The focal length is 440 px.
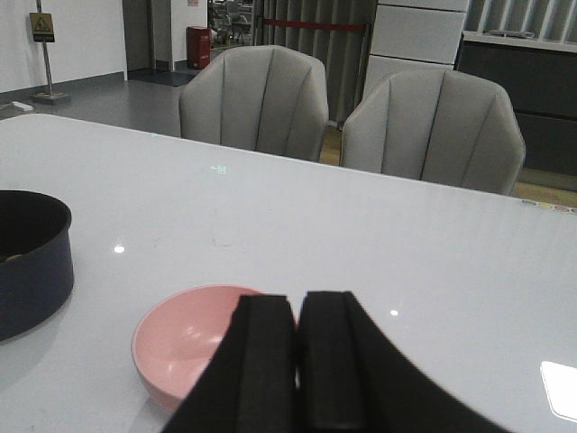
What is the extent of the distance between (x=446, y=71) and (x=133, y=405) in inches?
47.37

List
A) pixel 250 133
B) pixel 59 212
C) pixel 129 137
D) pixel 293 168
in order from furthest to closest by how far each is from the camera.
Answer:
pixel 250 133 → pixel 129 137 → pixel 293 168 → pixel 59 212

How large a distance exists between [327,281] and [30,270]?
1.038 ft

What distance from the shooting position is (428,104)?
4.127 feet

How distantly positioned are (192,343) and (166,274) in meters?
0.164

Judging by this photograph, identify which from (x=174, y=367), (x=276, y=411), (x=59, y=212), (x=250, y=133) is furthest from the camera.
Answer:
(x=250, y=133)

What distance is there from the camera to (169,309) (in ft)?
1.275

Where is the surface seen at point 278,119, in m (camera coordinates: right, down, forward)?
(-0.024, -0.272, 1.395)

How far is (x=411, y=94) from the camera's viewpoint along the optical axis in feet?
4.122

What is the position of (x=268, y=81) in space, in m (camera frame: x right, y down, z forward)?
(-0.055, -0.394, 1.407)

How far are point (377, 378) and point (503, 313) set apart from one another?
512 mm

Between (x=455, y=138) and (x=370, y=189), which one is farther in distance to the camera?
(x=455, y=138)

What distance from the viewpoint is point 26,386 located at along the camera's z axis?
1.211 ft

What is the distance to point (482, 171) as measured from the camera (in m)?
1.170

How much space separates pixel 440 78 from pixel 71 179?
3.256ft

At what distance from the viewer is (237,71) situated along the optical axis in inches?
55.31

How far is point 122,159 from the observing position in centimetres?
86.0

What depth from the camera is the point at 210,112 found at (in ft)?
4.621

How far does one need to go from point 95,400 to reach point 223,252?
25.2 centimetres

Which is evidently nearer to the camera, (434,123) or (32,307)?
(32,307)

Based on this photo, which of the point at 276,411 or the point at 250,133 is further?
the point at 250,133

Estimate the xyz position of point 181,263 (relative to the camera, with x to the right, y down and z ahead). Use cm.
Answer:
(-12.9, 7.2, 55.1)

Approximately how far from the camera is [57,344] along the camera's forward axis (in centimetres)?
41.4
